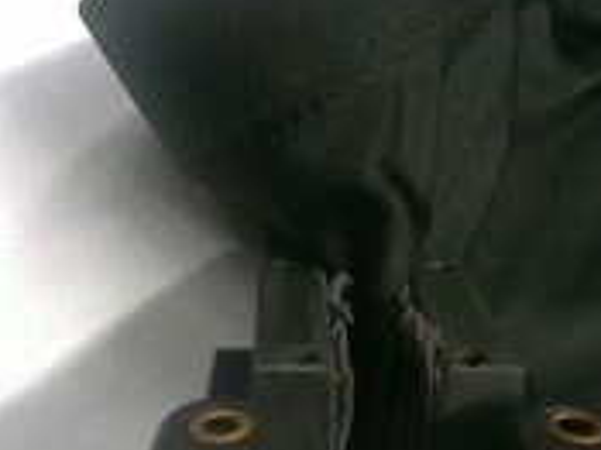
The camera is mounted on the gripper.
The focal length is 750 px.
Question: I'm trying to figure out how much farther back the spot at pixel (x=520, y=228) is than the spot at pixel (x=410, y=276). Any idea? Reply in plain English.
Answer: Seen from the camera, the spot at pixel (x=520, y=228) lies further off than the spot at pixel (x=410, y=276) by about 57 millimeters.

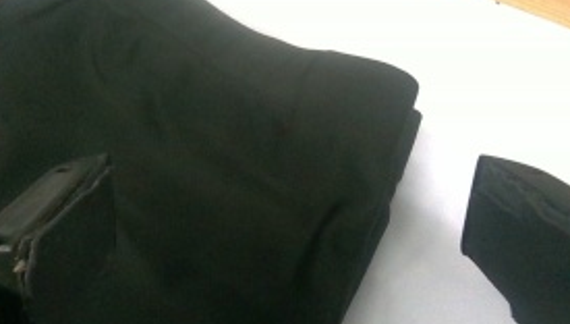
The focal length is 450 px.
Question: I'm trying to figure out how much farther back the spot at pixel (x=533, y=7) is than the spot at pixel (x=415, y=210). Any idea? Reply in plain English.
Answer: Seen from the camera, the spot at pixel (x=533, y=7) lies further off than the spot at pixel (x=415, y=210) by about 99 millimeters.

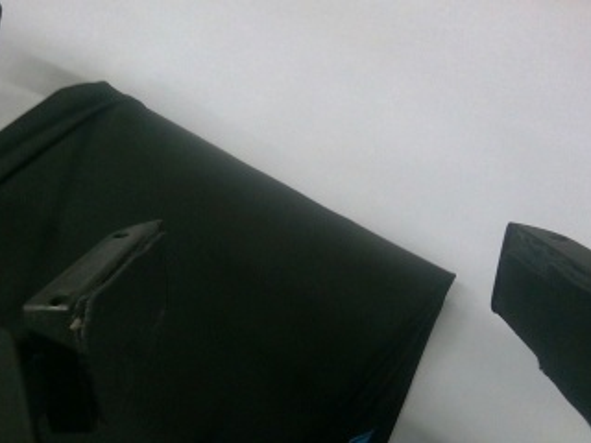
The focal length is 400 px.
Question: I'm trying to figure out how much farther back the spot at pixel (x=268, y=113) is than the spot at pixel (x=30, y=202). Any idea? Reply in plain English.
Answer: Seen from the camera, the spot at pixel (x=268, y=113) lies further off than the spot at pixel (x=30, y=202) by about 55 millimeters.

